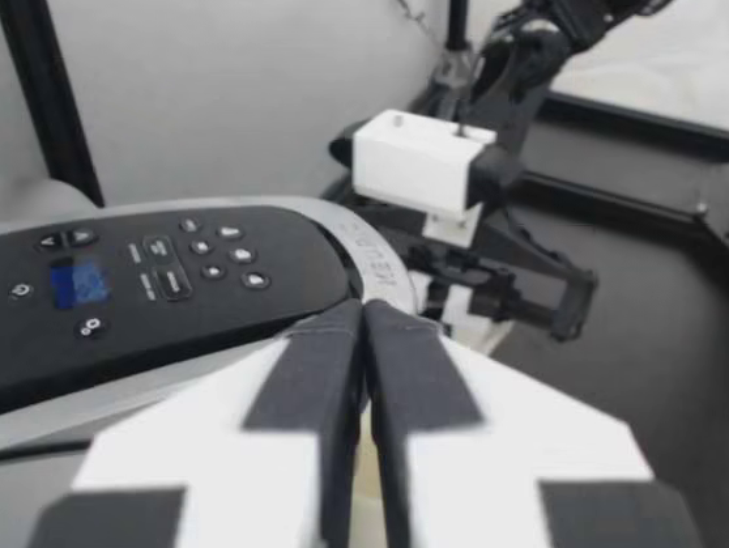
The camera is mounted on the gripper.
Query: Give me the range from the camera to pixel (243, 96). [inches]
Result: 24.5 inches from the camera.
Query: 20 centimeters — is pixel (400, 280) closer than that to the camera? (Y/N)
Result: N.
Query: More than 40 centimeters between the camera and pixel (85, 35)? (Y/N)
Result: Y.
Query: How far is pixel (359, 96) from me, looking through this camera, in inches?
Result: About 30.2 inches.
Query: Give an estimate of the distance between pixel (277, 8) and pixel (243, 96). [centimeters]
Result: Roughly 6.9 centimeters.
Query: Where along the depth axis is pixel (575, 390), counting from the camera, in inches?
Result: Around 21.7 inches.
